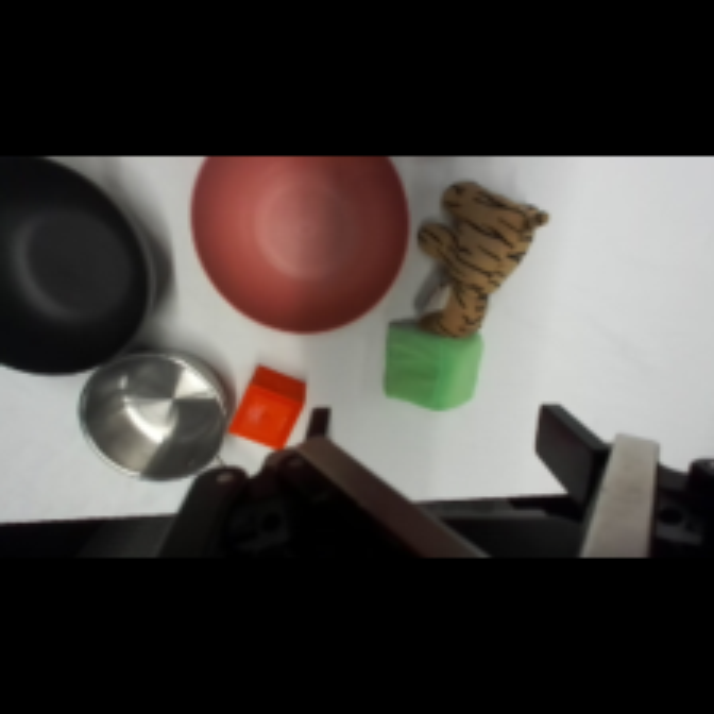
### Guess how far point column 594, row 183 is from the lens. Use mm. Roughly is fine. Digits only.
376

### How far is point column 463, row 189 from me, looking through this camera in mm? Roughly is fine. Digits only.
337

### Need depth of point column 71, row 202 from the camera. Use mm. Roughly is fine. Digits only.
337

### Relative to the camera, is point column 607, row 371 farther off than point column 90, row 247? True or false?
True

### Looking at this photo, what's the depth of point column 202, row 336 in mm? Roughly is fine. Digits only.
391

